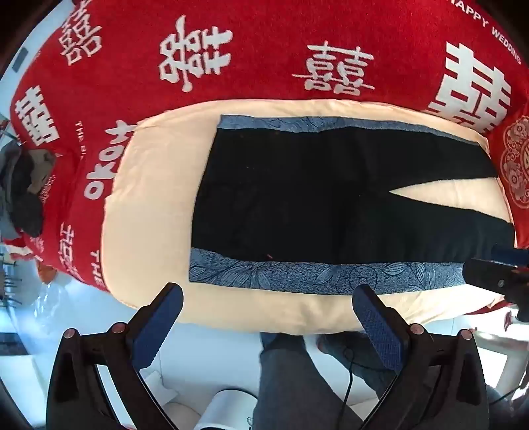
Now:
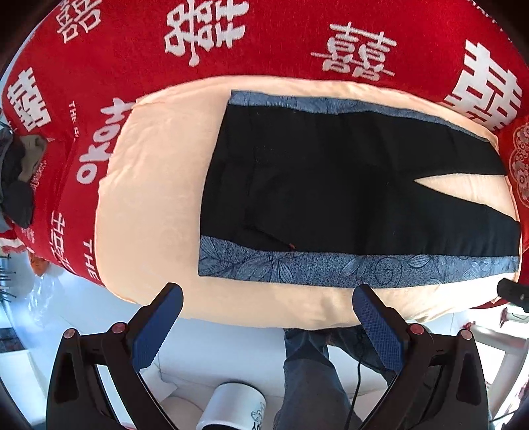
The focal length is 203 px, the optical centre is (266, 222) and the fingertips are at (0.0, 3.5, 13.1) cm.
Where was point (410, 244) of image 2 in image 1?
[386, 253]
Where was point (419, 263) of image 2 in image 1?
[395, 270]
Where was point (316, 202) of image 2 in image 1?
[293, 217]
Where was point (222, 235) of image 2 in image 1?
[209, 247]
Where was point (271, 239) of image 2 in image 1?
[251, 251]
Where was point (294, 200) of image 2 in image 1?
[273, 215]
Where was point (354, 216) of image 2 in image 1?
[329, 228]
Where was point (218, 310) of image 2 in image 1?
[206, 313]
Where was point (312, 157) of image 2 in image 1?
[291, 176]
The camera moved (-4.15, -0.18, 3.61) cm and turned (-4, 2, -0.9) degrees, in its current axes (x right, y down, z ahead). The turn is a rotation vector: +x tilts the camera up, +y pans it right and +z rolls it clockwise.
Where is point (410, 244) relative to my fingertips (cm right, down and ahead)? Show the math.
Match in image 1: (386, 253)
Lens distortion: too large to triangulate
Depth by eye ≈ 24.8 cm
Right of the camera ≈ 21.8 cm
Down from the camera ≈ 3.3 cm
Offset = (right, down, depth) − fingertips = (21.8, 3.3, 24.8) − (0.0, 3.5, 13.1) = (21.8, -0.2, 11.7) cm
Between the fingers? no
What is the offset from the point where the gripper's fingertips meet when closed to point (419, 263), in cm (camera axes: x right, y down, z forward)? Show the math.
Match in image 1: (395, 270)
Lens distortion: too large to triangulate
Depth by eye ≈ 24.2 cm
Right of the camera ≈ 23.6 cm
Down from the camera ≈ 6.2 cm
Offset = (right, down, depth) − fingertips = (23.6, 6.2, 24.2) − (0.0, 3.5, 13.1) = (23.6, 2.7, 11.1) cm
Between the fingers? no
